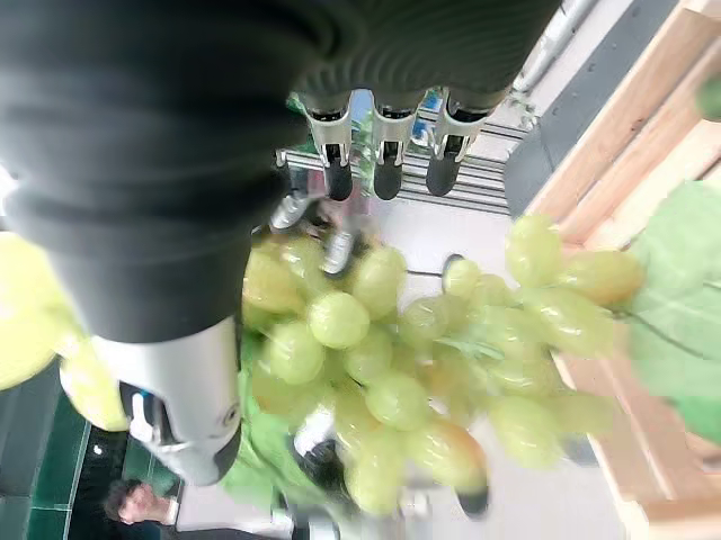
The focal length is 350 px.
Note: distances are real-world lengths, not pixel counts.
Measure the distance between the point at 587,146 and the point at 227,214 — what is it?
497 mm

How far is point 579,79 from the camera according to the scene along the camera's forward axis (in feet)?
2.183

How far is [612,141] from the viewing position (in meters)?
0.416

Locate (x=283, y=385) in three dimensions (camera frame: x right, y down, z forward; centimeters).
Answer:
(-2.2, 3.5, 12.9)

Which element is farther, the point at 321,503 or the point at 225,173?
the point at 321,503

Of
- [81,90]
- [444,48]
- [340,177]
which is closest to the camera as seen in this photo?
[81,90]

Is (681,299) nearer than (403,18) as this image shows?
No

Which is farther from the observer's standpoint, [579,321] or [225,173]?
[579,321]

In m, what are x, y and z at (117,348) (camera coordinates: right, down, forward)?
(-0.044, 0.012, 0.070)

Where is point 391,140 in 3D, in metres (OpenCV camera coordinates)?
(0.021, -0.063, 0.149)

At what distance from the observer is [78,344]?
11.9 centimetres

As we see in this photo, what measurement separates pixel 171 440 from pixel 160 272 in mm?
45

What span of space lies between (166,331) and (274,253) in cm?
7.7

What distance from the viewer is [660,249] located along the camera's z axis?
116mm

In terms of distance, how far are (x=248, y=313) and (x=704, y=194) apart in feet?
0.513

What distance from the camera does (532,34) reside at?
72 millimetres

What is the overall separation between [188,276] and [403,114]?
0.366ft

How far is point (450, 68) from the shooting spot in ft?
0.251

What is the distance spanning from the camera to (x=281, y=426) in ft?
0.488

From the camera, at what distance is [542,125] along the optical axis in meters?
0.754

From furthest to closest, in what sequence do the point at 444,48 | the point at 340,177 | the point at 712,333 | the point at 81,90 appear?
1. the point at 340,177
2. the point at 712,333
3. the point at 444,48
4. the point at 81,90

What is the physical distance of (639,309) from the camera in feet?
0.386
